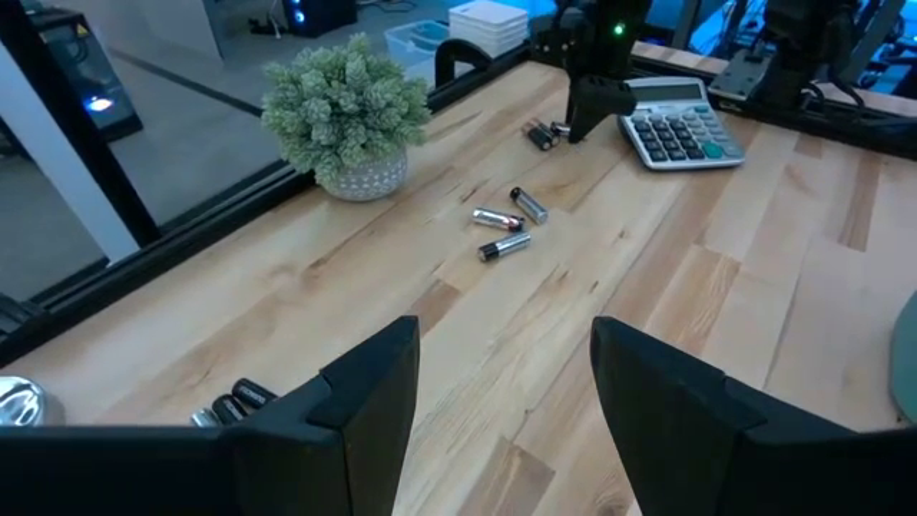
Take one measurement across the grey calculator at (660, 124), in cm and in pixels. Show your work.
True size ≈ 12.3 cm
Edges: (621, 127), (719, 120)
Size in pixels = sqrt((719 - 621)^2 + (127 - 120)^2) = 98 px
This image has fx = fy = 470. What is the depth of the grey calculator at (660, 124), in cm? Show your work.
Depth = focal length * true size / size in pixels = 470 * 12.3 / 98 = 59.0 cm
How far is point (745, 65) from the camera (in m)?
0.676
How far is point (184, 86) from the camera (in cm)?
292.1
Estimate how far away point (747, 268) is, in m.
0.413
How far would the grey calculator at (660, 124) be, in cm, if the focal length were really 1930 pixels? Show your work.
Depth = focal length * true size / size in pixels = 1930 * 12.3 / 98 = 242.2 cm
